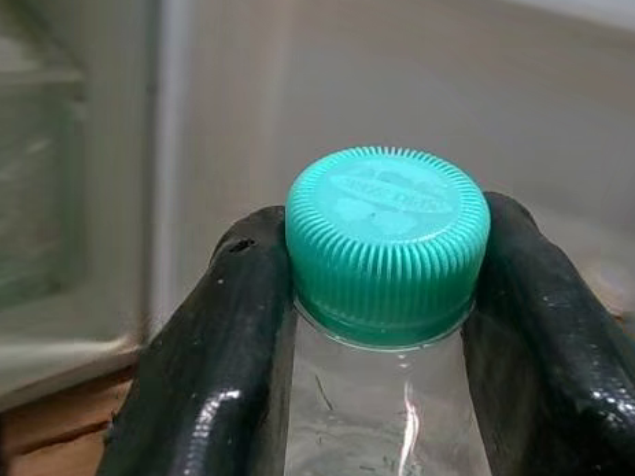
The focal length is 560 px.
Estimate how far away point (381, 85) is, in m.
0.30
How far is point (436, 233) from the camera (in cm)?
7.7
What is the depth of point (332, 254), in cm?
7.6
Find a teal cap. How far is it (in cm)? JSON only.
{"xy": [390, 232], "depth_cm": 7.7}
